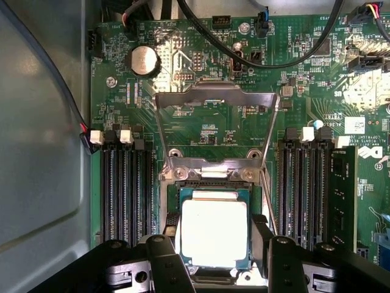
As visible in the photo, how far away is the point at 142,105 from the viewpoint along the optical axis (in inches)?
6.75

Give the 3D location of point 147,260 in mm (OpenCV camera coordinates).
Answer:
(-18, 42, 90)

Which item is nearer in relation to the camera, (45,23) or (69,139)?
(45,23)

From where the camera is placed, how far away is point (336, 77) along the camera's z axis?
160 mm

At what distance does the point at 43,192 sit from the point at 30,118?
40mm

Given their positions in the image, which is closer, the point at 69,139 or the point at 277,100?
the point at 277,100

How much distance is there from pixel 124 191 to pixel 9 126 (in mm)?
81

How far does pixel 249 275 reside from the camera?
0.530ft

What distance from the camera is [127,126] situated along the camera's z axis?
0.172 m

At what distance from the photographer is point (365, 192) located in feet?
0.525

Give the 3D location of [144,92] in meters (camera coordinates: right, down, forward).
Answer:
(-0.036, -0.040, 0.171)

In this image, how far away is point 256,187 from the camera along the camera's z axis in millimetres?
164

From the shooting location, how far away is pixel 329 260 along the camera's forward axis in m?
0.089

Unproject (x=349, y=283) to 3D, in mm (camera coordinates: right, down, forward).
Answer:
(54, 46, 82)

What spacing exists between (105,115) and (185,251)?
0.357 ft

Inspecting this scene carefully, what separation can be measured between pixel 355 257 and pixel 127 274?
0.277ft

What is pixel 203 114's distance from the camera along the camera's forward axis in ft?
0.551

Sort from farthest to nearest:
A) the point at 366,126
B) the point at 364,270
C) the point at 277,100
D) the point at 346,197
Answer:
the point at 366,126
the point at 346,197
the point at 277,100
the point at 364,270

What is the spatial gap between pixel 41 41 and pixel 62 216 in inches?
3.97

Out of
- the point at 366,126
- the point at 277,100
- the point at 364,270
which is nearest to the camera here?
the point at 364,270

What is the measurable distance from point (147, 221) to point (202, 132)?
0.241ft

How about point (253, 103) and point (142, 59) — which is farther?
point (142, 59)

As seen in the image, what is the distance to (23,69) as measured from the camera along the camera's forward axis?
11.5cm
